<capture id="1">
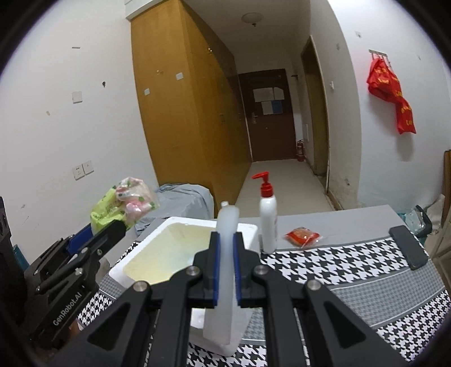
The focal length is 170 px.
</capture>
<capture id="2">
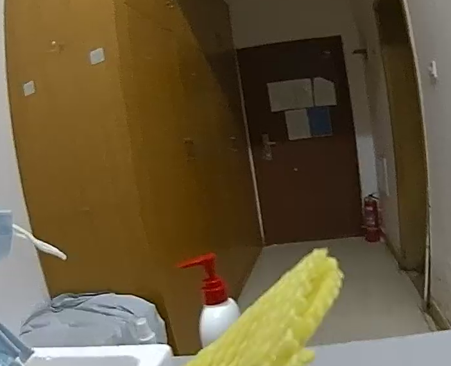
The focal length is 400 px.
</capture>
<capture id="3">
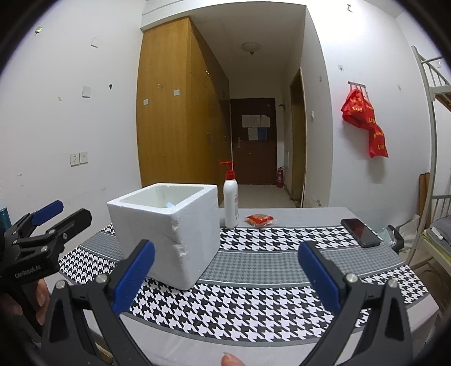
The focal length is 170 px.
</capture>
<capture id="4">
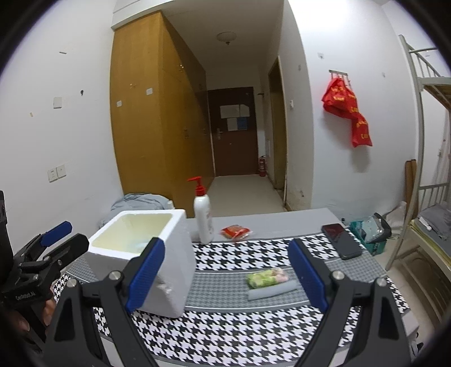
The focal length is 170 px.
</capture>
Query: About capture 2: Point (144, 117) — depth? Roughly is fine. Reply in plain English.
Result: About 1.6 m from the camera.
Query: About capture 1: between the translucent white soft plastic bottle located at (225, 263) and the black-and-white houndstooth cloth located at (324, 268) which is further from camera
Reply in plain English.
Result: That's the black-and-white houndstooth cloth.
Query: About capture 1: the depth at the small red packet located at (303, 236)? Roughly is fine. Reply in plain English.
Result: Close to 0.4 m.
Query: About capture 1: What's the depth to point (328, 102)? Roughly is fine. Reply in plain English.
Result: Point (328, 102) sits about 1.5 m away.
